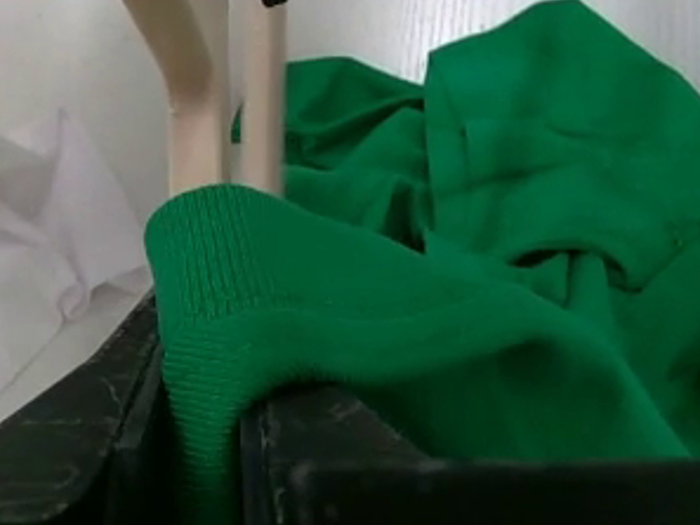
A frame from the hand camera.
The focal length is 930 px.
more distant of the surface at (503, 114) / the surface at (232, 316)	the surface at (503, 114)
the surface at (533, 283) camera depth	0.33 m
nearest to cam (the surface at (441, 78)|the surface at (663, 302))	the surface at (663, 302)
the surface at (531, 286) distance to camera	0.33 m
